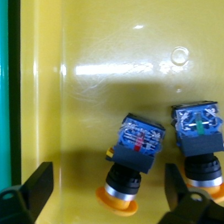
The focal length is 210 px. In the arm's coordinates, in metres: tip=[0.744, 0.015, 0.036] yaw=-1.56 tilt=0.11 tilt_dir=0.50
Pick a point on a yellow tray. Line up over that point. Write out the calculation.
Yellow tray: at (167, 43)
Going straight down, the gripper lands at: (112, 164)
Gap right in the image ≈ 0.049 m
Gap up in the image ≈ 0.103 m
Image right, in the arm's axes = (cos(yaw), sin(yaw)) = (cos(-1.56), sin(-1.56)) = (0.011, -1.000)
Image up, in the arm's axes = (-sin(yaw), cos(yaw)) = (1.000, 0.011)
Move = gap right · image right + gap up · image up = 0.049 · (0.011, -1.000) + 0.103 · (1.000, 0.011) = (0.104, -0.048) m
Goal = tip + move = (0.744, 0.015) + (0.104, -0.048) = (0.848, -0.033) m
Distance to move = √(0.104² + (-0.048)²) = 0.115 m
Lined up to begin with (within 0.02 m)? 0.115 ≥ 0.02, so no
